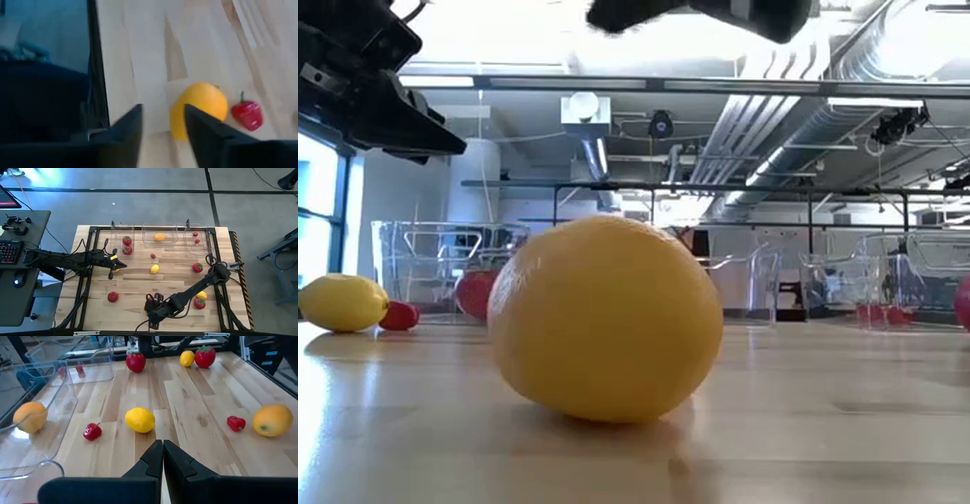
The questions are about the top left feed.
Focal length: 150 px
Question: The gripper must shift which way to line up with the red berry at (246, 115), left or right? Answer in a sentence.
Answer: Relative to the end effector, the red berry at (246, 115) falls on the right.

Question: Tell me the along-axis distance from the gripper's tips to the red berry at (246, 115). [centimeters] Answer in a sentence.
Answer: The forward distance from the fingertips along the gripper's pointing direction to the red berry at (246, 115) is 5.8 centimeters.

